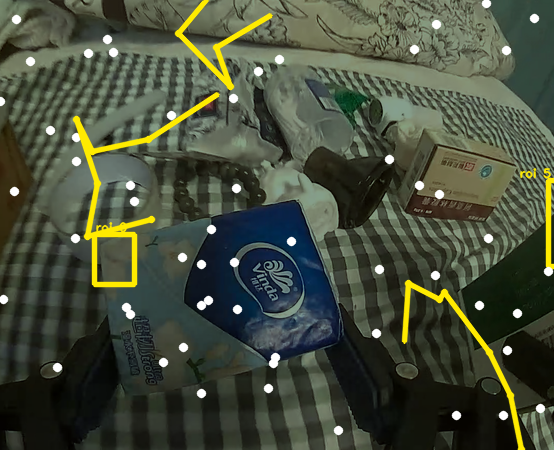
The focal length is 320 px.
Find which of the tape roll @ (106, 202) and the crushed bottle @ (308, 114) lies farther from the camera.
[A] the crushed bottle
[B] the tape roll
A

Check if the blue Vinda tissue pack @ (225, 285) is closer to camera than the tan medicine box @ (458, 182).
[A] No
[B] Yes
B

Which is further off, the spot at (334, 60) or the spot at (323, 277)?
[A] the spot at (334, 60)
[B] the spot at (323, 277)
A

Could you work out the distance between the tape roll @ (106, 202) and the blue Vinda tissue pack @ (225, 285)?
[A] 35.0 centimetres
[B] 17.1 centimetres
B

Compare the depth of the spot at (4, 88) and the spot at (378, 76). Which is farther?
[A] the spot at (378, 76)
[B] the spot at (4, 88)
A

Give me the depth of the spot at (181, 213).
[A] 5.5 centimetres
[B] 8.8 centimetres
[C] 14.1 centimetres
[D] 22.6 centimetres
D

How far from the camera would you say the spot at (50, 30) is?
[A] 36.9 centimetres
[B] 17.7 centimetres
A

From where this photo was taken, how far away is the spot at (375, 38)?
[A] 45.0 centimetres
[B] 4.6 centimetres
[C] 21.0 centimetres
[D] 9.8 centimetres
A

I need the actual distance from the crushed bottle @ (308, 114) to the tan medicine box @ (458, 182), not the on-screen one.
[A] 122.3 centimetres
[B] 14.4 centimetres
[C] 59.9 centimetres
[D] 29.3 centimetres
B

